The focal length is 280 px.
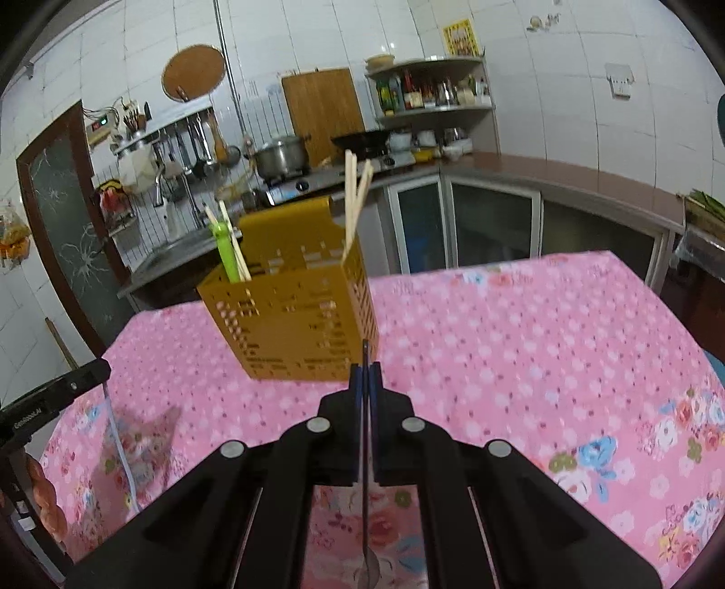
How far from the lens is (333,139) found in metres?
1.230

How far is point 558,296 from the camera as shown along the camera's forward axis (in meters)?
0.309

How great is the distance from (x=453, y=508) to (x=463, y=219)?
1379 mm

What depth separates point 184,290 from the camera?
0.991m

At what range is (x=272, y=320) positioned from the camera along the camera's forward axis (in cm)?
24.5

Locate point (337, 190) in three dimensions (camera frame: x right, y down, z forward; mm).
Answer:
(-108, -444, 1091)

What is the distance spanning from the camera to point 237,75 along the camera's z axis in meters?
1.054

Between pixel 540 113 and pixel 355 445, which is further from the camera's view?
pixel 540 113

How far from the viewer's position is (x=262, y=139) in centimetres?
129.9

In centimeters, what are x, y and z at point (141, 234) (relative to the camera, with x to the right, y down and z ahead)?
(-126.1, -36.2, 118.7)

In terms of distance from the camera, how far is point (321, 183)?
42.30 inches

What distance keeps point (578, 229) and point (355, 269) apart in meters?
0.935

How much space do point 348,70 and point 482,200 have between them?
116.1 centimetres

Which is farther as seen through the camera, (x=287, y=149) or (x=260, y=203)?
(x=260, y=203)

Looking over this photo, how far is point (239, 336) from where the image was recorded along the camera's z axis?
267mm

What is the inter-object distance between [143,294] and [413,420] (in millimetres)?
1222

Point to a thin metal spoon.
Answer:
[365,535]
